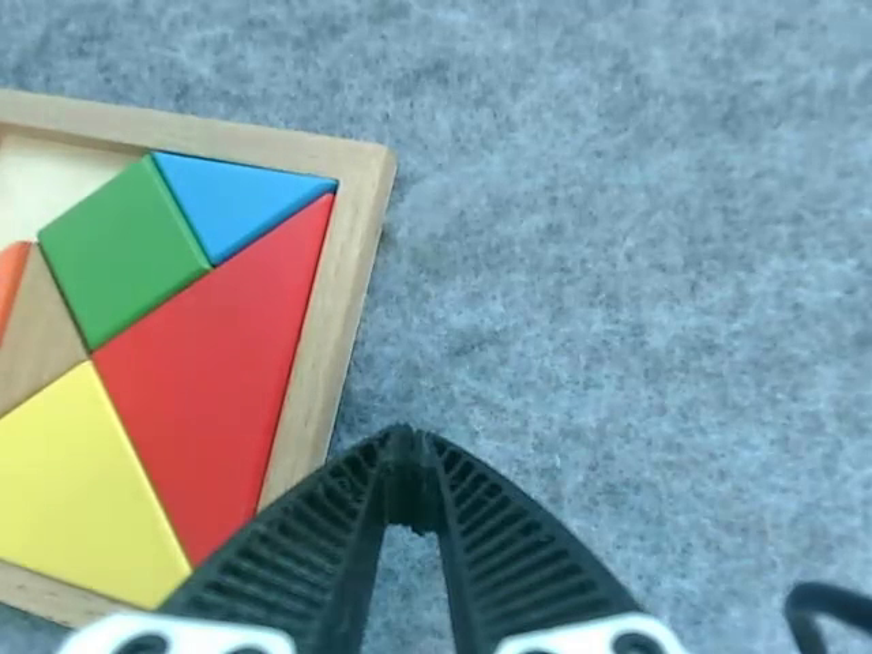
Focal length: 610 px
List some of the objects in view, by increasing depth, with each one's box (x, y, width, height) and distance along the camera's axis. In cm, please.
1. red triangle block: [93, 195, 241, 370], 13.6 cm
2. yellow triangle block: [0, 362, 191, 246], 13.6 cm
3. wooden puzzle tray: [0, 89, 395, 536], 13.9 cm
4. blue triangle block: [153, 153, 184, 113], 14.1 cm
5. green square block: [38, 155, 172, 195], 14.3 cm
6. brown wooden block: [0, 244, 87, 172], 14.4 cm
7. orange block: [0, 241, 31, 104], 14.8 cm

